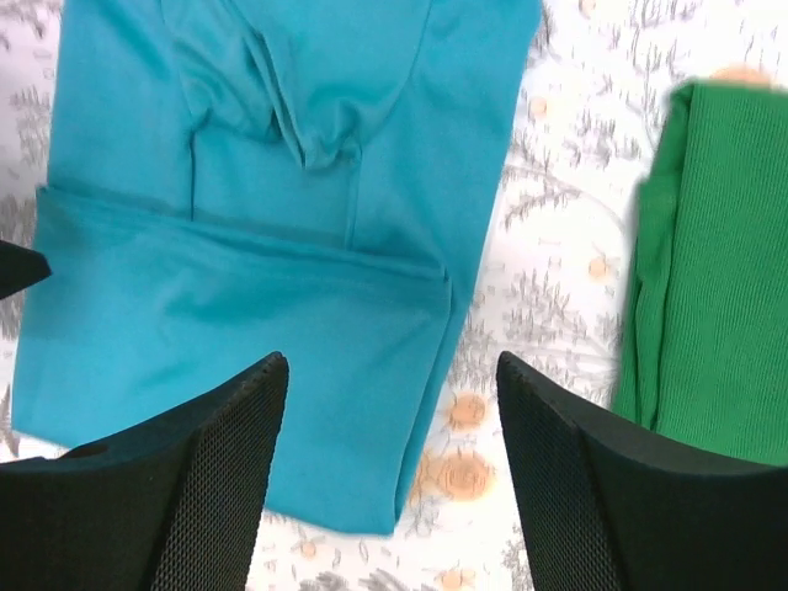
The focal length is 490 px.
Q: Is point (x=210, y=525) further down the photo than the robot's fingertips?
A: yes
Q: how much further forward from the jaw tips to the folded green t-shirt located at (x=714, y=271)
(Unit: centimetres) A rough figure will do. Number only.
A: 8
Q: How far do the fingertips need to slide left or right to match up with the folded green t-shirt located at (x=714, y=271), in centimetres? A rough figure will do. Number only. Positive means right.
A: +15
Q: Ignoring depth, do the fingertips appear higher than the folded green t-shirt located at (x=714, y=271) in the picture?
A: no
